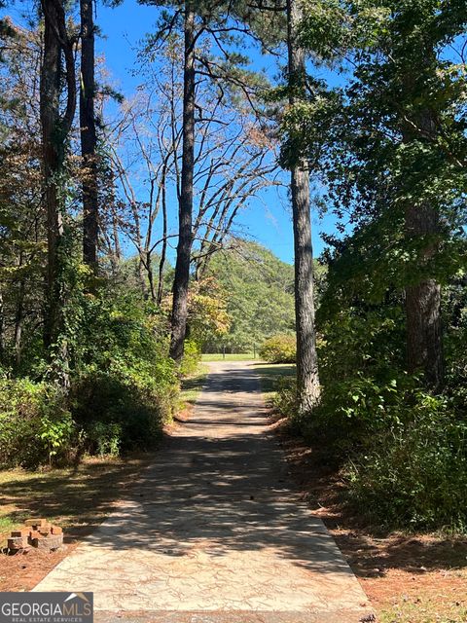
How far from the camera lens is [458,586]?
4.04 meters

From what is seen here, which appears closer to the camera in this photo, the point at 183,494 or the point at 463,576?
the point at 463,576

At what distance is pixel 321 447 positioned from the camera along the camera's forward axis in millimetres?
9172

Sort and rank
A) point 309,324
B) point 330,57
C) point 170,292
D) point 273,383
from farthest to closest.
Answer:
point 170,292 > point 273,383 > point 309,324 > point 330,57

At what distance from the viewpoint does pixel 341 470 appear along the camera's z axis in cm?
745

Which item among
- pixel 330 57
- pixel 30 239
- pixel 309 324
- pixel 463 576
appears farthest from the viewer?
pixel 30 239

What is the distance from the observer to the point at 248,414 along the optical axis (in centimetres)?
1538

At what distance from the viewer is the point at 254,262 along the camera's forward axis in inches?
960

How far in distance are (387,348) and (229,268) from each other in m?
21.2

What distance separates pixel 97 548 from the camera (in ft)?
16.6

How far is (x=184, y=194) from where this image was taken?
1845 centimetres

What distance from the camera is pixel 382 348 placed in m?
8.35

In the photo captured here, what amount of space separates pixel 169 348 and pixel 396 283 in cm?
1173

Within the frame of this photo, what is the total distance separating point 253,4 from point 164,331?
969 cm

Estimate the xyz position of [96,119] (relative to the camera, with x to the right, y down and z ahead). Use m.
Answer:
(-3.94, -5.53, 15.34)

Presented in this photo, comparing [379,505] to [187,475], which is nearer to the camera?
[379,505]

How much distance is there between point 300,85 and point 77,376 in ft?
21.0

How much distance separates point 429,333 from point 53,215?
7284 millimetres

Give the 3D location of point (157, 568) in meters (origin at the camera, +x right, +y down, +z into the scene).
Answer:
(-0.65, 2.18, 4.54)

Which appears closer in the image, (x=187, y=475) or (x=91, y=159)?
(x=187, y=475)

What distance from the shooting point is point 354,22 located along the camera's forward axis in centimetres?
671

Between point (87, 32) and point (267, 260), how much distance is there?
45.6 feet

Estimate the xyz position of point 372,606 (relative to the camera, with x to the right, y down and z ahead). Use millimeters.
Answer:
(986, 2101, 3789)
